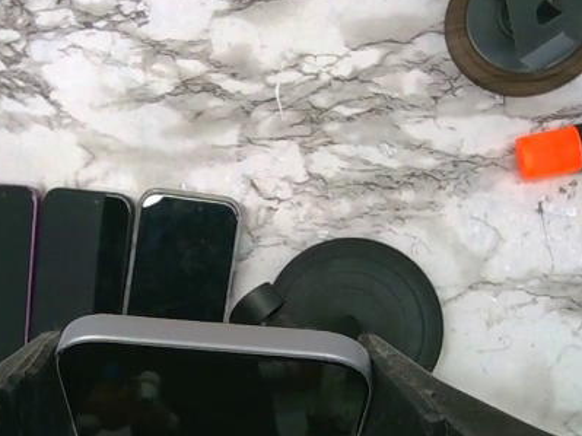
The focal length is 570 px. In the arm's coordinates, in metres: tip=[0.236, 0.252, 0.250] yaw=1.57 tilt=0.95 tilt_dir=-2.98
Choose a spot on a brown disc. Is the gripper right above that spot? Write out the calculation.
Brown disc: at (515, 83)
Going straight down, the gripper lands at: (216, 351)
Offset right in the image ≈ 0.127 m
Offset up in the image ≈ 0.145 m
Image right, in the arm's axes = (cos(yaw), sin(yaw)) = (cos(1.57), sin(1.57)) = (0.001, 1.000)
Image up, in the arm's axes = (-sin(yaw), cos(yaw)) = (-1.000, 0.001)
Move = offset right · image right + offset up · image up = 0.127 · (0.001, 1.000) + 0.145 · (-1.000, 0.001) = (-0.145, 0.127) m
Goal = tip + move = (0.236, 0.252) + (-0.145, 0.127) = (0.091, 0.379) m
Distance to move = √((-0.145)² + 0.127²) = 0.193 m
Lined up (within 0.02 m)? 0.193 ≥ 0.02, so no
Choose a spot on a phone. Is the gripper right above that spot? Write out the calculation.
Phone: at (187, 232)
Going straight down, the gripper lands at: (216, 351)
Offset right in the image ≈ -0.083 m
Offset up in the image ≈ 0.063 m
Image right, in the arm's axes = (cos(yaw), sin(yaw)) = (cos(1.57), sin(1.57)) = (0.001, 1.000)
Image up, in the arm's axes = (-sin(yaw), cos(yaw)) = (-1.000, 0.001)
Move = offset right · image right + offset up · image up = -0.083 · (0.001, 1.000) + 0.063 · (-1.000, 0.001) = (-0.063, -0.083) m
Goal = tip + move = (0.236, 0.252) + (-0.063, -0.083) = (0.173, 0.169) m
Distance to move = √((-0.063)² + (-0.083)²) = 0.104 m
Lined up (within 0.02 m)? 0.104 ≥ 0.02, so no
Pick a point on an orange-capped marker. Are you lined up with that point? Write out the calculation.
Orange-capped marker: at (571, 149)
Going straight down, the gripper lands at: (216, 351)
Offset right in the image ≈ 0.153 m
Offset up in the image ≈ 0.100 m
Image right, in the arm's axes = (cos(yaw), sin(yaw)) = (cos(1.57), sin(1.57)) = (0.001, 1.000)
Image up, in the arm's axes = (-sin(yaw), cos(yaw)) = (-1.000, 0.001)
Move = offset right · image right + offset up · image up = 0.153 · (0.001, 1.000) + 0.100 · (-1.000, 0.001) = (-0.100, 0.153) m
Goal = tip + move = (0.236, 0.252) + (-0.100, 0.153) = (0.136, 0.405) m
Distance to move = √((-0.100)² + 0.153²) = 0.183 m
Lined up (within 0.02 m)? 0.183 ≥ 0.02, so no
